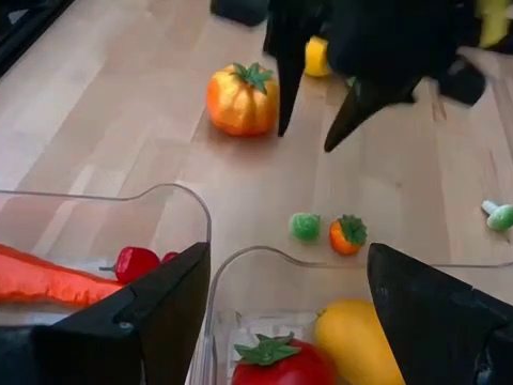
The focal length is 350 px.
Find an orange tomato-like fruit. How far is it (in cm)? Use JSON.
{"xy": [242, 98], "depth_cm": 34.3}
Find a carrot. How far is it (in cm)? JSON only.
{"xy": [24, 275], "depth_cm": 25.1}
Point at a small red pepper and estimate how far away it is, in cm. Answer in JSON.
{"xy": [137, 262], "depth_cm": 26.9}
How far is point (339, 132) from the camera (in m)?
0.27
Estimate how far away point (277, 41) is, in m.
0.21
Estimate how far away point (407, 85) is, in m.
0.17
